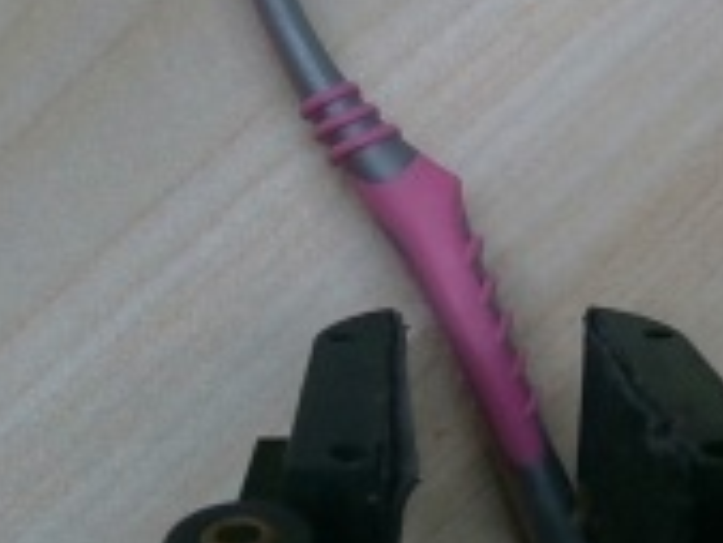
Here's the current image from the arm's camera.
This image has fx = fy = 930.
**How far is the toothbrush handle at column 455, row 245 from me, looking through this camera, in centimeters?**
I'd say 11.4 cm.

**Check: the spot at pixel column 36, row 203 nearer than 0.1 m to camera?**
no

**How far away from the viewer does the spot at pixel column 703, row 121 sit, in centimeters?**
It's 12.0 cm away.

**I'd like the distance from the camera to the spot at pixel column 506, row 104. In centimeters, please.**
Looks like 12.2 cm.

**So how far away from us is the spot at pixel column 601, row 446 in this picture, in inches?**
About 3.4 in from the camera.

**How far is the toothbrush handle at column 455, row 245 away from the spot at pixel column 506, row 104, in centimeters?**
Best guess: 2.1 cm.

